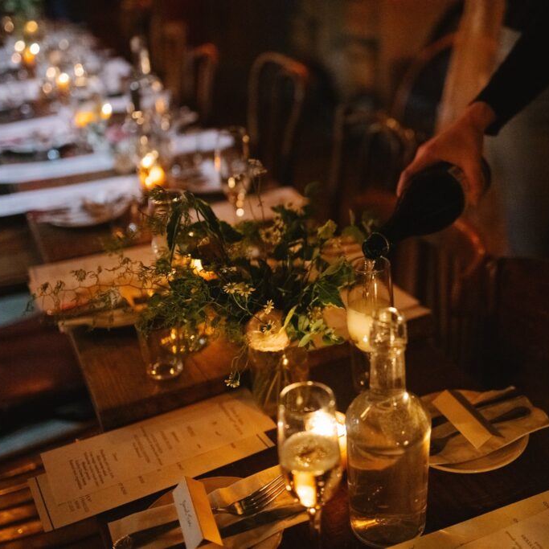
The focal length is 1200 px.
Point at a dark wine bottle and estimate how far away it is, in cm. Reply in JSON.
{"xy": [424, 207], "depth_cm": 158.1}
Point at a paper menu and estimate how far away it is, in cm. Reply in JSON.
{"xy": [134, 484], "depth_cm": 144.7}
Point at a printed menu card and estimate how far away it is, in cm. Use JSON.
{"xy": [147, 456], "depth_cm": 149.5}
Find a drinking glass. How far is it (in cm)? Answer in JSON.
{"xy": [366, 310], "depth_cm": 152.1}
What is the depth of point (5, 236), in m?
2.670
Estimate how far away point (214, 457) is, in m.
1.491
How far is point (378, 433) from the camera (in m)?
1.324
